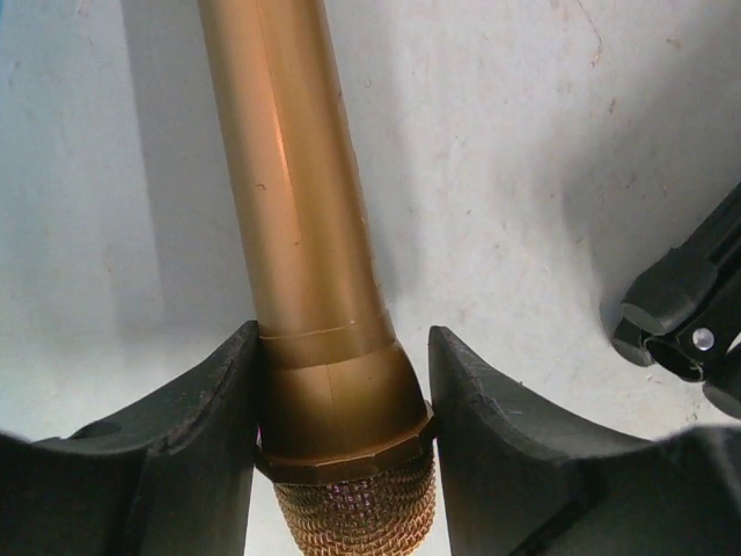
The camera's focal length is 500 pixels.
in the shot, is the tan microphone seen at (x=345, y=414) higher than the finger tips No.
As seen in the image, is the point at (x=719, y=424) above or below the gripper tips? Below.
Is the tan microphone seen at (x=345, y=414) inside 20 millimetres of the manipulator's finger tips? No.
